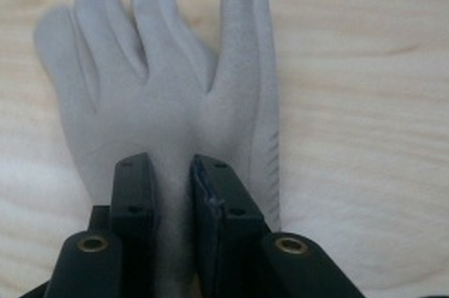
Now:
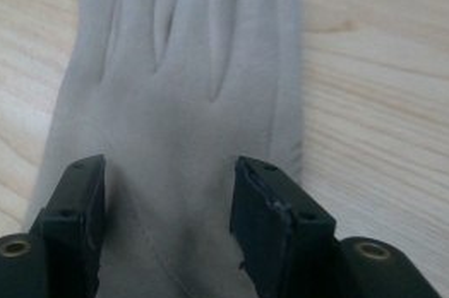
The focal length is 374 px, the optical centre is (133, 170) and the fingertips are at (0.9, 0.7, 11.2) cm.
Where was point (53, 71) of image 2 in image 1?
[29, 122]
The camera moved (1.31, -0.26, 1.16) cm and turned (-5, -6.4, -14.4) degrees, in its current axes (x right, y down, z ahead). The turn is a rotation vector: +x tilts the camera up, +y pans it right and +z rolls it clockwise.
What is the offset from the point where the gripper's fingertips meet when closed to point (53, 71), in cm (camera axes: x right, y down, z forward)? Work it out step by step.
In image 1: (29, 122)
Lens distortion: small
Without the rotation = (29, 122) rotated by (5, 6.4, 14.4) degrees = (90, 71)
Disparity in x = 90 − 53 = 37 px
Pixels from centre = 90 − 133 = -43 px
Depth = (focal length × move right − pixels from centre × move ahead) ÷ disparity = (374 × 1.31 − (-43) × 1.16) ÷ 37 = (489.94 − (-49.88)) ÷ 37 = 539.82 ÷ 37 = 14.6 cm
Right of the camera = (x − centre x) × depth ÷ focal length = (53 − 133) × 14.6 ÷ 374 = -3.1 cm
Down from the camera = (y − centre y) × depth ÷ focal length = (71 − 170) × 14.6 ÷ 374 = -3.9 cm
Offset = (right, down, depth) − fingertips = (-3.1, -3.9, 14.6) − (0.9, 0.7, 11.2) = (-4.0, -4.6, 3.4) cm
Would closing now pinch that exact spot? no
